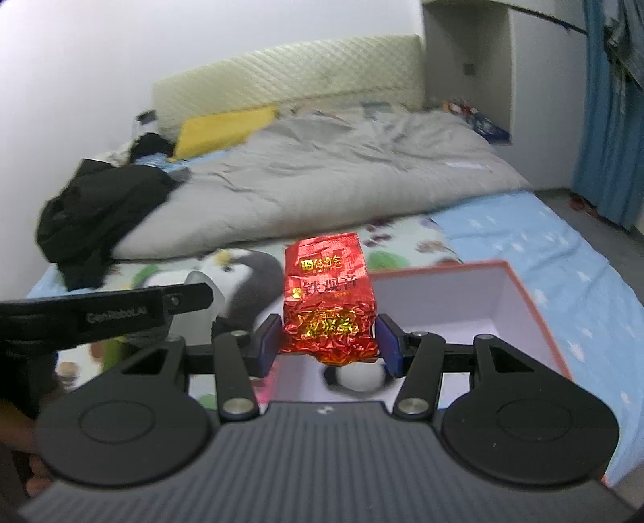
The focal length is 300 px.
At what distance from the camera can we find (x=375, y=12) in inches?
57.73

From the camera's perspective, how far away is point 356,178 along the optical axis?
70.1 centimetres

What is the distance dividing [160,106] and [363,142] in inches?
62.40

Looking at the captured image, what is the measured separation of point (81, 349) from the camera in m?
0.455

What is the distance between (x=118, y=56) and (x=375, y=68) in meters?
1.857

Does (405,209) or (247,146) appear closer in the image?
(405,209)

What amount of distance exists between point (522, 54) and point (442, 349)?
6.263 feet

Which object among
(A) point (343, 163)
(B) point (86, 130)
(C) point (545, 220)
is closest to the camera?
(C) point (545, 220)

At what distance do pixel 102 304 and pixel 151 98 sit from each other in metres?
2.253

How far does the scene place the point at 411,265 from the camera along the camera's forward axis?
1.849ft

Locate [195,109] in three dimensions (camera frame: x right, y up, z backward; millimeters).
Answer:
(-876, 928, -1694)

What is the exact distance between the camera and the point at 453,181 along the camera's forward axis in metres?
0.748

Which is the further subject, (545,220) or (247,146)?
(247,146)

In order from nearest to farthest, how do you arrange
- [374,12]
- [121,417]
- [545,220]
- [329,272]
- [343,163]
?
[121,417]
[329,272]
[545,220]
[343,163]
[374,12]

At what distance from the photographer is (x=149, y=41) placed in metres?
1.427

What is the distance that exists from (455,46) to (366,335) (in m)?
2.141

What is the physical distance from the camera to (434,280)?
1.283 feet

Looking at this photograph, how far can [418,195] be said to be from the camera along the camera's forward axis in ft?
2.282

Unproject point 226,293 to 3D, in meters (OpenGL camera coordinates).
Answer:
(-0.154, -0.067, -0.434)

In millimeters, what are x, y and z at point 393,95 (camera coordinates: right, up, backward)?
(418, 978, -1699)

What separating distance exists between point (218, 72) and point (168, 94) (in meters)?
0.393

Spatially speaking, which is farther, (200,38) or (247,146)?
(200,38)

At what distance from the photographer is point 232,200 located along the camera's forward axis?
0.775 metres
